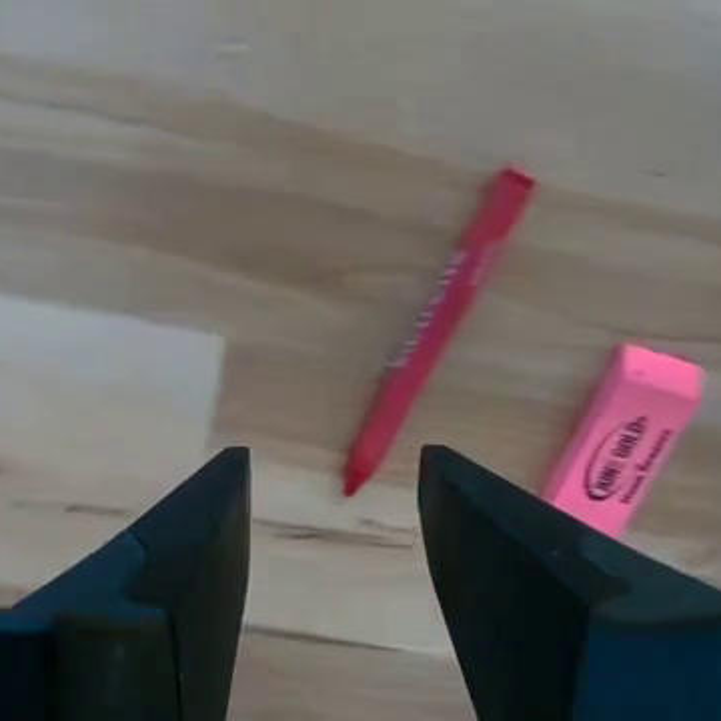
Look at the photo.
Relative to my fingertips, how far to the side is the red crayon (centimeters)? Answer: 2.7 to the right
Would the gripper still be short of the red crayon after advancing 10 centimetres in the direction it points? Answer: nope
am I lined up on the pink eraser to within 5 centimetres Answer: nope
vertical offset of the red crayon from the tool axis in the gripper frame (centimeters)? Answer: 0.8 up
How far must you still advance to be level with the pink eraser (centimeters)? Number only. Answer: 5.0
